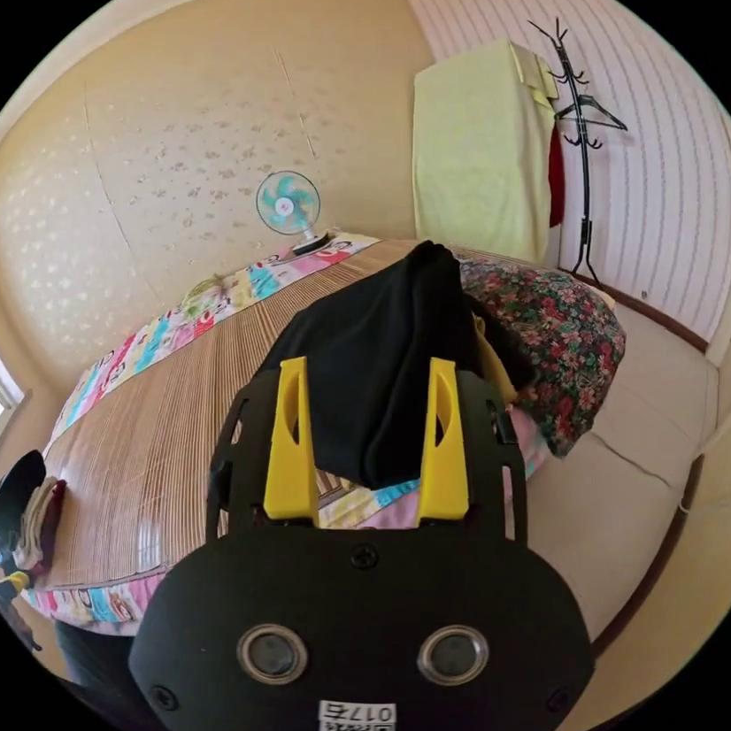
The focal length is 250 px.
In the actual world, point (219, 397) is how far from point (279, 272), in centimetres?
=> My estimate is 79.0 centimetres.
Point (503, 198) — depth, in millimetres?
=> Looks like 1010 millimetres.
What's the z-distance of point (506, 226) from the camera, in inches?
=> 42.6 inches from the camera.
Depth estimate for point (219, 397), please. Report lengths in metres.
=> Approximately 0.494 metres.
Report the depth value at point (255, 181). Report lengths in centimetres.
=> 107.3 centimetres or so.
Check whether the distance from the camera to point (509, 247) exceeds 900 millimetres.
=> yes
